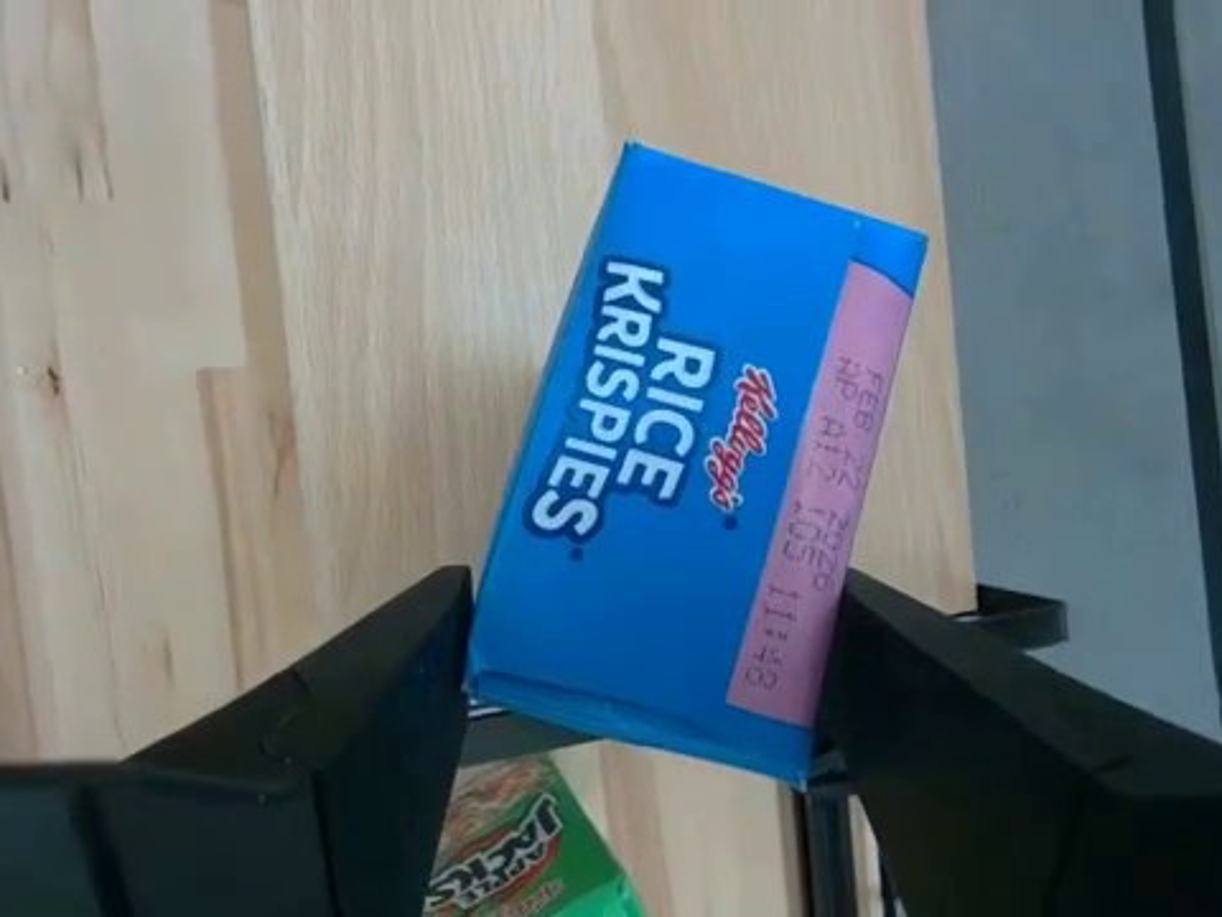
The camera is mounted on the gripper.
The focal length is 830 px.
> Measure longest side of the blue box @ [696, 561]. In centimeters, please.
around 7cm
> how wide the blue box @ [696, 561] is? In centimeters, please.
Just about 4cm.
